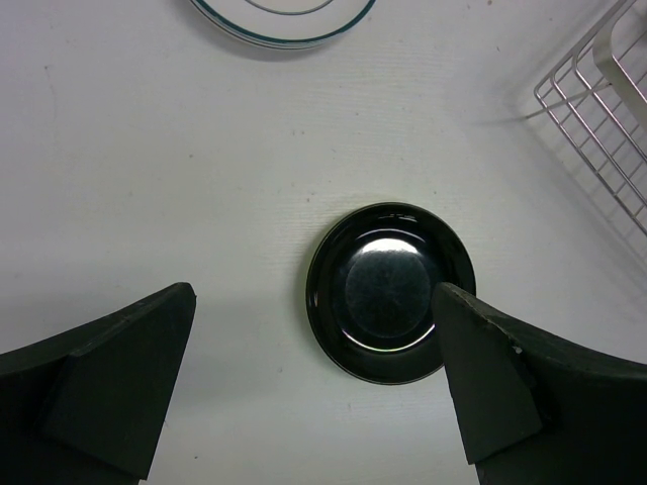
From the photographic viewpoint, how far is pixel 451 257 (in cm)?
33.6

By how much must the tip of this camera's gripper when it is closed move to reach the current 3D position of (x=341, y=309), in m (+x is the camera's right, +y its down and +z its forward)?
(0.018, 0.034, 0.171)

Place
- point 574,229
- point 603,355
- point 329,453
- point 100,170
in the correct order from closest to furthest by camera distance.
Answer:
point 603,355
point 100,170
point 329,453
point 574,229

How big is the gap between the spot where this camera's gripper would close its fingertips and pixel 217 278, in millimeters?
180

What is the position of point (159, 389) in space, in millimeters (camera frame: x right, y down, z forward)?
(-51, 43, 120)

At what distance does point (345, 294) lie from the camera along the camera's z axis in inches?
12.70

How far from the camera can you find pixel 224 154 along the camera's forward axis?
31.6 centimetres

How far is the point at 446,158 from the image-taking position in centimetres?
35.7

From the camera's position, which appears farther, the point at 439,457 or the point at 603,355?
the point at 439,457

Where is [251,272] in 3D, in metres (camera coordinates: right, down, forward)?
(-0.060, 0.019, 0.317)

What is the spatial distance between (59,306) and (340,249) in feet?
0.70

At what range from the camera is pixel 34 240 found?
0.935 feet

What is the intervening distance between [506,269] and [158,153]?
0.32m

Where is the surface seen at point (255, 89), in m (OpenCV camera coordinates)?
(-0.058, -0.130, 0.323)

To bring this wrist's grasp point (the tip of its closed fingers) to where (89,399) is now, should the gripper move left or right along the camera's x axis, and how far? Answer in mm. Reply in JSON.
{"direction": "left", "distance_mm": 46}

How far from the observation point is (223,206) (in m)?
0.31

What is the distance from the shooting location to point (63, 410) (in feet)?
0.25

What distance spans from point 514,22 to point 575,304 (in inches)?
11.05

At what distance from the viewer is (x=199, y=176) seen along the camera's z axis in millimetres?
311

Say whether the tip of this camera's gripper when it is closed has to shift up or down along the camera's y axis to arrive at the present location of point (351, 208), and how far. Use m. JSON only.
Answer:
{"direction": "up", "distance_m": 0.050}

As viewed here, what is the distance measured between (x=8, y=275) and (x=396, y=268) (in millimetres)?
292

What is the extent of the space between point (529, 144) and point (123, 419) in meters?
0.40

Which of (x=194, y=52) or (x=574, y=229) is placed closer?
(x=194, y=52)

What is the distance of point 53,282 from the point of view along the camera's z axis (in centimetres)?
28.6

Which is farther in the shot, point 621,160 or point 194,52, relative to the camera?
point 621,160

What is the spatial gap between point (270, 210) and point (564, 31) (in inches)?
13.63

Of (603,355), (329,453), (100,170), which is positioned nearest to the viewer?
(603,355)
